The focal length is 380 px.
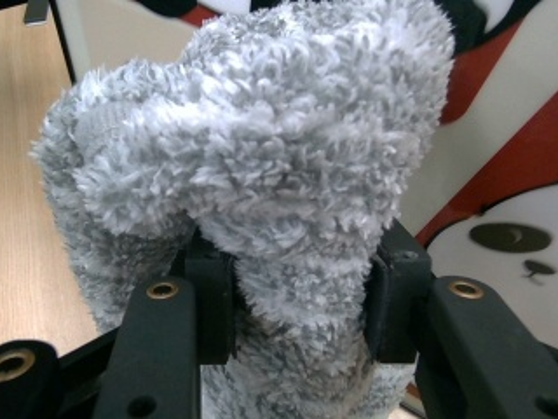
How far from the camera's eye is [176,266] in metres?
0.084

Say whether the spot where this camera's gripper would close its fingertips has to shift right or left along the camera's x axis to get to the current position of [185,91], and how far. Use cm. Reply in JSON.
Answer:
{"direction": "left", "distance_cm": 2.0}

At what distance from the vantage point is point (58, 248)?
9.44 inches

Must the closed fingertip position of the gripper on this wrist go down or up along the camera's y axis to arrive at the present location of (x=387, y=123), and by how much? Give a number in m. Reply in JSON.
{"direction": "up", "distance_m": 0.022}

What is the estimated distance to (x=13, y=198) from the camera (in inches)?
10.14

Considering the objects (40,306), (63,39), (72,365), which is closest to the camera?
(72,365)

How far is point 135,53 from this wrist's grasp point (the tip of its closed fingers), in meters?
0.086

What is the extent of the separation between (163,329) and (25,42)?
387 millimetres

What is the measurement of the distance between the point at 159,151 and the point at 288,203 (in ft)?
0.083

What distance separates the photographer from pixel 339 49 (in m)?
0.064

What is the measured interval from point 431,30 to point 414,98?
1.3 cm

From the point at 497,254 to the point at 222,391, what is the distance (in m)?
0.088

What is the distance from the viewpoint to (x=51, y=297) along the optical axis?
8.87 inches

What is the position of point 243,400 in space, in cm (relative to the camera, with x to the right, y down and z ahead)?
(-0.9, 4.5, 8.9)

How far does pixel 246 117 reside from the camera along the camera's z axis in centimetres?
6.5

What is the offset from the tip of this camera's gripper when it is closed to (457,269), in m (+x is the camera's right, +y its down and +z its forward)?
(0.055, 0.013, 0.014)

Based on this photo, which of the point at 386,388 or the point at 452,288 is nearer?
the point at 452,288

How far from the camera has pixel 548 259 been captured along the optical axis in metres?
0.108

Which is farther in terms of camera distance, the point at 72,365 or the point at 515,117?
the point at 515,117

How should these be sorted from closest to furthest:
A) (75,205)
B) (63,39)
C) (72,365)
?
(72,365) → (75,205) → (63,39)

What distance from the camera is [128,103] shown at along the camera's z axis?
7.2 centimetres

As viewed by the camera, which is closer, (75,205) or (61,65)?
(75,205)

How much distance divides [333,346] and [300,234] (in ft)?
0.086

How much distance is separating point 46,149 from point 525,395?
9.3 cm

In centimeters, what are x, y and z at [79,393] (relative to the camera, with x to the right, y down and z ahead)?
(-3.3, 3.0, 6.0)

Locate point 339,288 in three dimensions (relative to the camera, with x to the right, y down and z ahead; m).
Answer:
(0.012, 0.016, 0.077)

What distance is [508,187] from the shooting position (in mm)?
104
